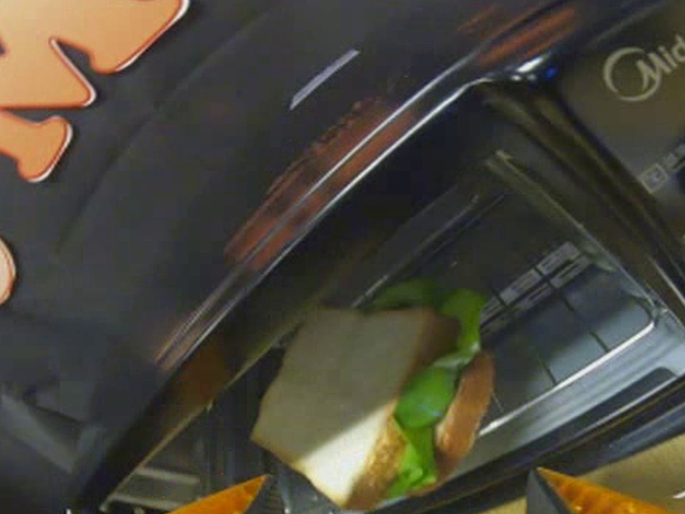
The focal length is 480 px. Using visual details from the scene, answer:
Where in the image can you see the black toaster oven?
(621, 212)

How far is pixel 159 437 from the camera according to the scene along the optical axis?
0.494 feet

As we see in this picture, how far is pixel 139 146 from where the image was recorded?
49.5 centimetres

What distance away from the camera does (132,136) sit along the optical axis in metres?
0.486

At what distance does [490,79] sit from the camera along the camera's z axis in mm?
73

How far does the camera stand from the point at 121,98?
45.7cm

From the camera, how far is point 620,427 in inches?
6.37

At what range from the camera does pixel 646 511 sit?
3.34 inches

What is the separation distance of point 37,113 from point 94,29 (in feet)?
0.411

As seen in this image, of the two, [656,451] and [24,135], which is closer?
[656,451]

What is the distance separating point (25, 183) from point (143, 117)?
0.606 ft

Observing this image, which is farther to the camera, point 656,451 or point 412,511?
point 412,511

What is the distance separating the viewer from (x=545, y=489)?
0.110 meters

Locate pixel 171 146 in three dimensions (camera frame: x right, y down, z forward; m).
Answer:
(-0.191, -0.145, 0.500)

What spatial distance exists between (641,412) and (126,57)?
0.546m

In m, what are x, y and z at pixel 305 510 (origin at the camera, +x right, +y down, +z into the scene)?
(-0.028, 0.181, 0.262)

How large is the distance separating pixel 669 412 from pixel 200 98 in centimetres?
50.4
